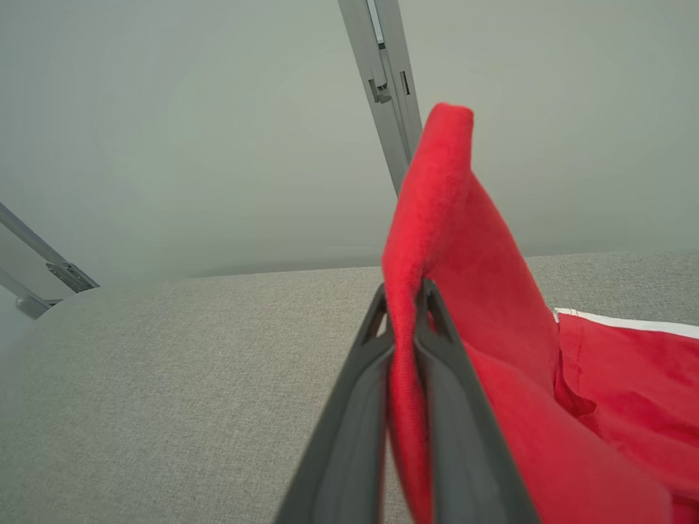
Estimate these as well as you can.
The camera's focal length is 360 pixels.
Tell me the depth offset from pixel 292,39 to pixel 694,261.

-14.9cm.

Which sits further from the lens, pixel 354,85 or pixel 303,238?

Pixel 303,238.

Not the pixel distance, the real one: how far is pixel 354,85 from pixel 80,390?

49.9cm.

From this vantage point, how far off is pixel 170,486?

30.6cm.

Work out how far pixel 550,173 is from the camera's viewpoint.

52.8cm.

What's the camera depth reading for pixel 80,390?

43.1cm.

